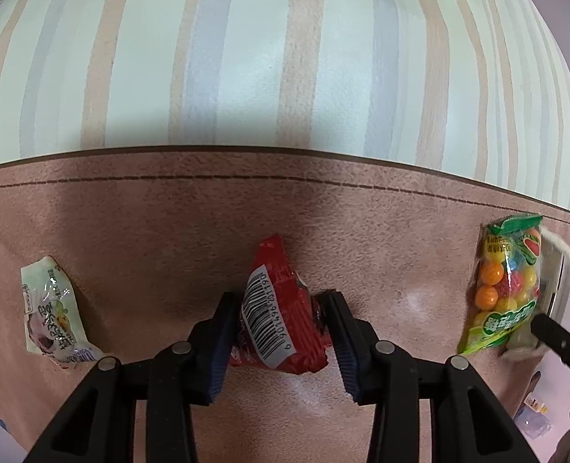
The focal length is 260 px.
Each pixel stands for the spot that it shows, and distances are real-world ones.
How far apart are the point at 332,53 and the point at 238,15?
6.6 centimetres

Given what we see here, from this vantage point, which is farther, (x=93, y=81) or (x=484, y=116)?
(x=484, y=116)

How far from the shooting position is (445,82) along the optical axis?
0.15m

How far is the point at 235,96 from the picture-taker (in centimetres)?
13.5

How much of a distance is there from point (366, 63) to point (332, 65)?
25 millimetres

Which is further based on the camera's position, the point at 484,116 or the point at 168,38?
the point at 484,116

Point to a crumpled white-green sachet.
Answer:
(52, 315)

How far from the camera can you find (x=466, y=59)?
14.5 centimetres

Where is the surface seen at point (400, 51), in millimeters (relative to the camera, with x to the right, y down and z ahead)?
(83, -130, 139)

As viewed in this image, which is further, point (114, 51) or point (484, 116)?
point (484, 116)

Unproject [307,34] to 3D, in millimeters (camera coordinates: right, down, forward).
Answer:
(15, -127, 130)

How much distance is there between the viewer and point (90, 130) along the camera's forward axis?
0.12 metres

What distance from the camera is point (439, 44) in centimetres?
13.9

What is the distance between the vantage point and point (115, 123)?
0.13 m

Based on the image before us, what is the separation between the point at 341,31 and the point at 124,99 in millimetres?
149

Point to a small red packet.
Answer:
[273,285]

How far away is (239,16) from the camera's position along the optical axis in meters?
0.12

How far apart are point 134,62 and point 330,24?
13.1cm

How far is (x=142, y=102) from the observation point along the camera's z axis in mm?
128
